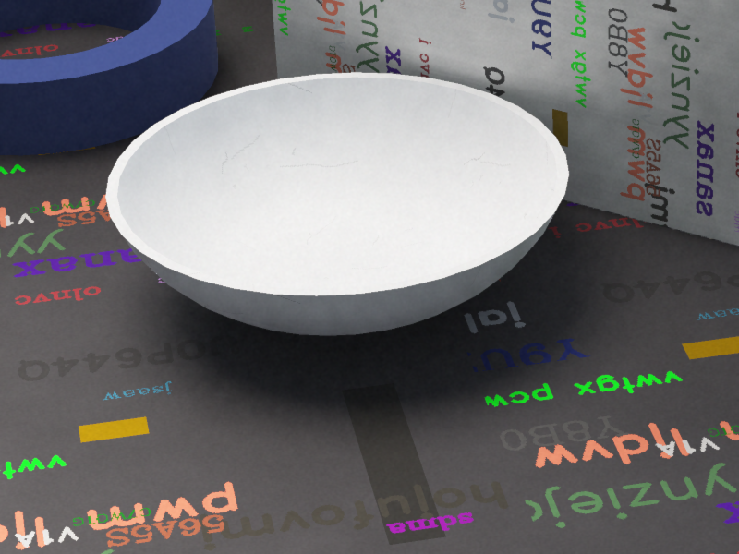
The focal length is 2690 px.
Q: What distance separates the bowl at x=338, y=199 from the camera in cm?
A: 76.3 centimeters.
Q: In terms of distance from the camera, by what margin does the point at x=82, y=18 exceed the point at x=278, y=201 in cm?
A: 12.2 centimeters.
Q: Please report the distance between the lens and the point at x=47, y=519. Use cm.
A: 64.5 centimeters.
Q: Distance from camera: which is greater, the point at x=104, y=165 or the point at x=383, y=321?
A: The point at x=104, y=165.
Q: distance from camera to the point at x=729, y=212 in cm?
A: 73.5 centimeters.
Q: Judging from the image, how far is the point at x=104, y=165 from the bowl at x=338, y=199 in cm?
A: 7.9 centimeters.
